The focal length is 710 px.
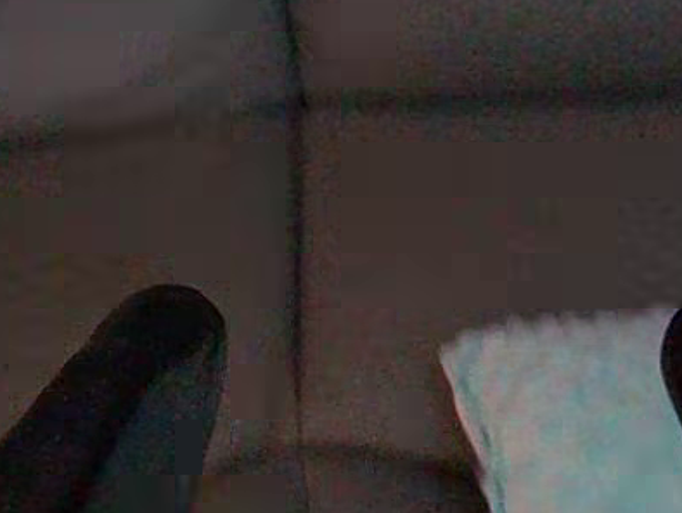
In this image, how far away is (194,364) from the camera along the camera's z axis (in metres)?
0.089

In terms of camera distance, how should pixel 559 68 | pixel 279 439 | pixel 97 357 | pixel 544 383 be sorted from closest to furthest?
pixel 97 357 < pixel 544 383 < pixel 279 439 < pixel 559 68

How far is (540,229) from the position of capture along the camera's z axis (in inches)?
17.28

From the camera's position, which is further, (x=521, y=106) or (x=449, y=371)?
(x=521, y=106)

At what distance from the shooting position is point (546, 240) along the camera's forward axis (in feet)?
1.424

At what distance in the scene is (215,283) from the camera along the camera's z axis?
446 millimetres

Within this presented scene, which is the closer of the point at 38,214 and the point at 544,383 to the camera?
the point at 544,383

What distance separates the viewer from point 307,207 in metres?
0.476

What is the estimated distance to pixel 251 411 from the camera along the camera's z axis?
400 millimetres

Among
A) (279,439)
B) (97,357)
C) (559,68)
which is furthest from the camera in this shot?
(559,68)

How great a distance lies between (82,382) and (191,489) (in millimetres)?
22

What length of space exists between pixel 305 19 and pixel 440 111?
0.113 meters

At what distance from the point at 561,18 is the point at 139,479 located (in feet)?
1.496

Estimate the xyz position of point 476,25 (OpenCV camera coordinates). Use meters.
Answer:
(0.091, -0.154, 0.468)

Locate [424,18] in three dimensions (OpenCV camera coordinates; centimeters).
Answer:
(5.6, -15.8, 46.8)

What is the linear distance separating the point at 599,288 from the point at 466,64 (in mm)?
185

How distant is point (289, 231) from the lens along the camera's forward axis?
0.467m

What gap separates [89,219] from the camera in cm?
47.5

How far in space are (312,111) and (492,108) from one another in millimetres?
132

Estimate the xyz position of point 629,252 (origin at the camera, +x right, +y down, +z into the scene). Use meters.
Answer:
(0.178, -0.003, 0.420)

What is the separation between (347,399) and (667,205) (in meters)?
0.238

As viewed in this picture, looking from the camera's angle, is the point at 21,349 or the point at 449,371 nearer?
the point at 449,371

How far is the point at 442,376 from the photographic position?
398 millimetres
